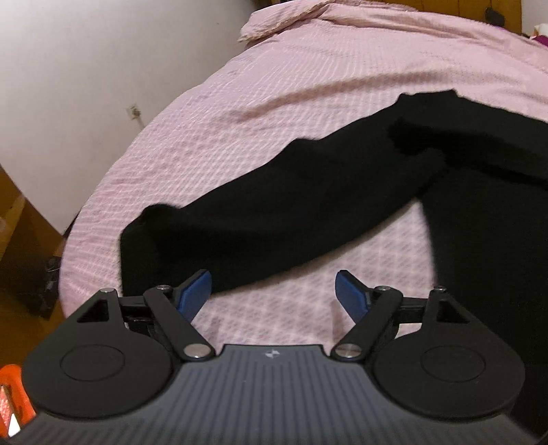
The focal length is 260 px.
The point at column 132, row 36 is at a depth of 110.2 cm.
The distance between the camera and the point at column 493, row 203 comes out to 17.5 cm.
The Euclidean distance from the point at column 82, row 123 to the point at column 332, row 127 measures 132.6 cm.
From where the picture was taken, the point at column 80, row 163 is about 102.6 cm away.
